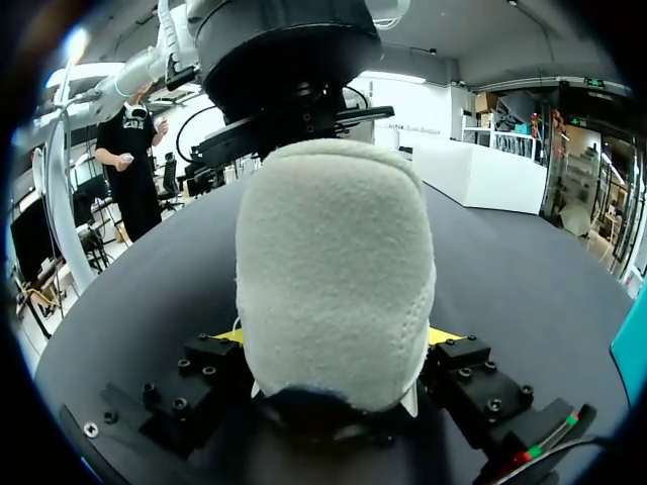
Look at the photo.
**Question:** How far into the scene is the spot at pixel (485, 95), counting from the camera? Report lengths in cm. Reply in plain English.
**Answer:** Looks like 267.2 centimetres.

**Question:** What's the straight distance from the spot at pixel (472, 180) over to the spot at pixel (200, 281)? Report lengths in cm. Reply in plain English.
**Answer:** 49.8 centimetres or so.

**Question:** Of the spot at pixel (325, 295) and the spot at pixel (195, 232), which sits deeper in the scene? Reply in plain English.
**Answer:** I'd go with the spot at pixel (195, 232).

